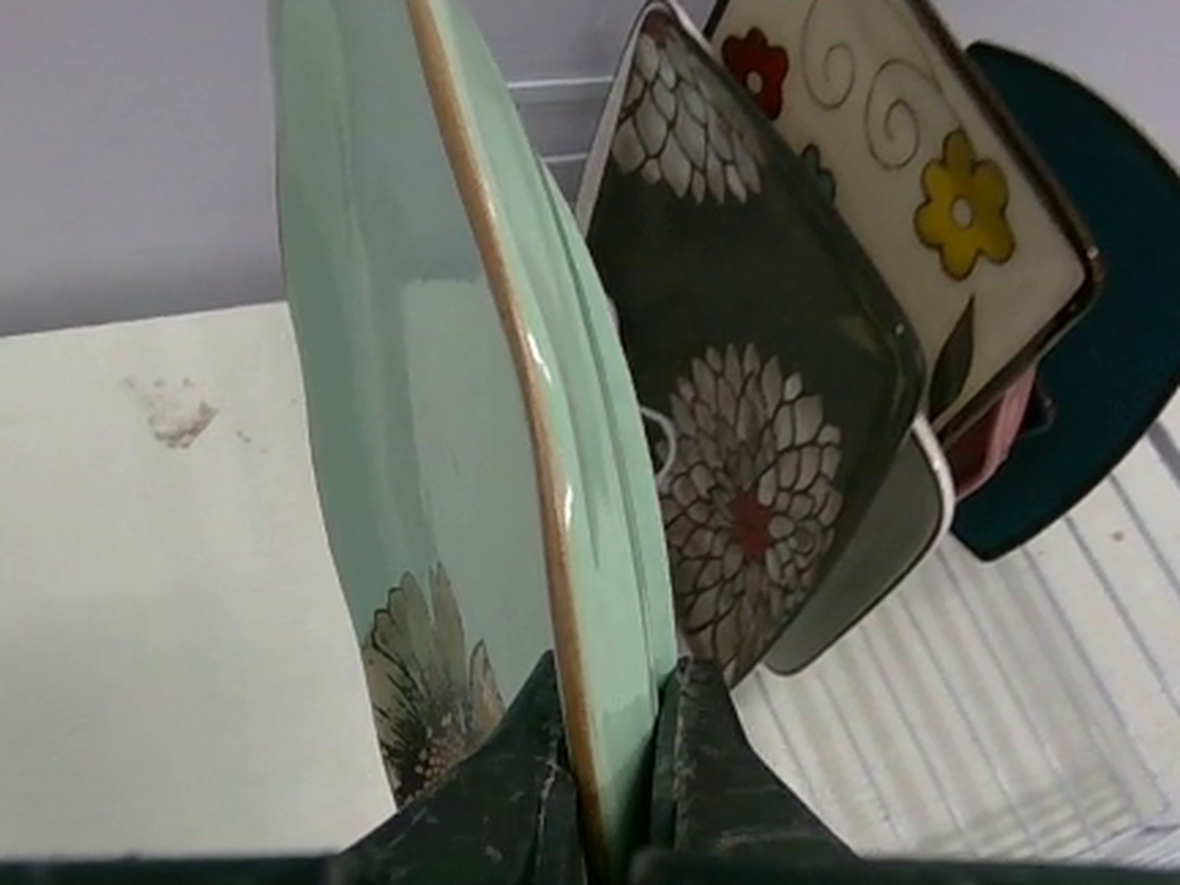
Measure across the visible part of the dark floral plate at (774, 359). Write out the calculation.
Physical span ≈ 19.4 cm
Edges: (687, 21), (822, 579)
Span in pixels = √((822 − 687)² + (579 − 21)²) = 574 px
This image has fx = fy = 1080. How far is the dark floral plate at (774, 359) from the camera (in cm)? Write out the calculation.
Depth = focal length × physical span ÷ span in pixels = 1080 × 19.4 ÷ 574 = 36.5 cm
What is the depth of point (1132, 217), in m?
0.414
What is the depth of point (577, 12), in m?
0.428
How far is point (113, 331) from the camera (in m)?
0.454
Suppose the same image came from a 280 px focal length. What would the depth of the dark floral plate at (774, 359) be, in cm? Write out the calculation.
Depth = focal length × physical span ÷ span in pixels = 280 × 19.4 ÷ 574 = 9.5 cm
